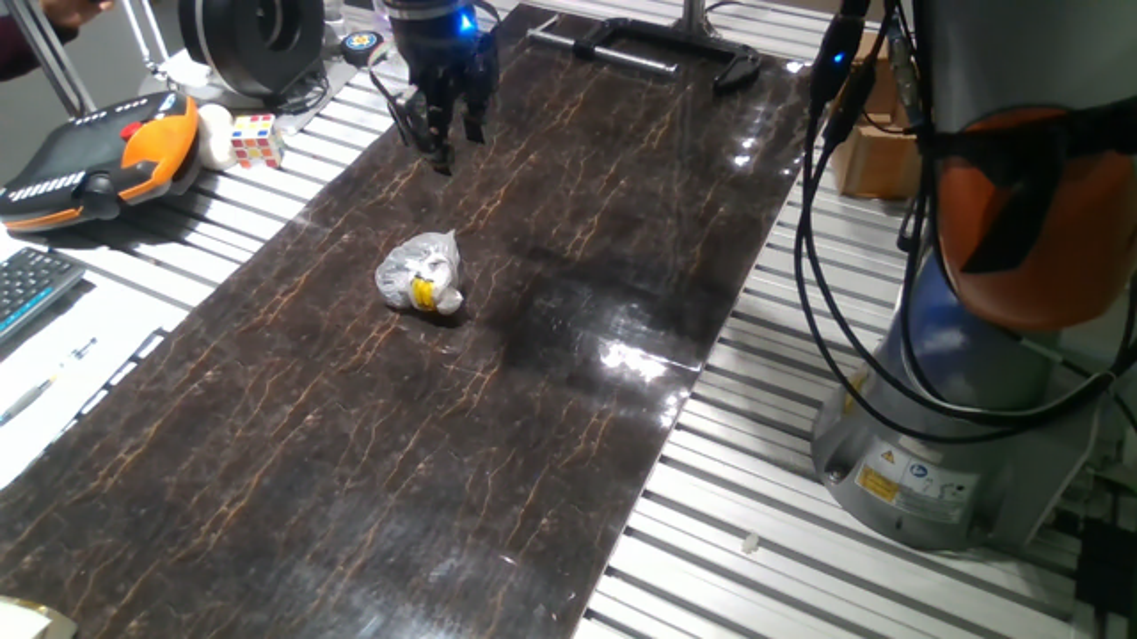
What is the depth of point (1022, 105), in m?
0.451
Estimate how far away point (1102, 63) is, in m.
0.430
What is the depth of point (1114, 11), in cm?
42.0
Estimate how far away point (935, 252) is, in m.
0.525
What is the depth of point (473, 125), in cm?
84.3
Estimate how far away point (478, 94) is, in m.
0.795
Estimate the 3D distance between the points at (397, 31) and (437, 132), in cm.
10.0
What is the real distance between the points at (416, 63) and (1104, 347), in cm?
56.5
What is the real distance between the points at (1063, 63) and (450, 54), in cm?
47.0
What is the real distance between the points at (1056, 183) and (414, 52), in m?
0.505
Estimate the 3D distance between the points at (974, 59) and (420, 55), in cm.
44.5
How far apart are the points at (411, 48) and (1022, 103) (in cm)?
48.0
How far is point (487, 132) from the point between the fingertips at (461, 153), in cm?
3.6
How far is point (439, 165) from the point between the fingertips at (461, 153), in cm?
4.2
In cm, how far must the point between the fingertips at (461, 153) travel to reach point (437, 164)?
4.4
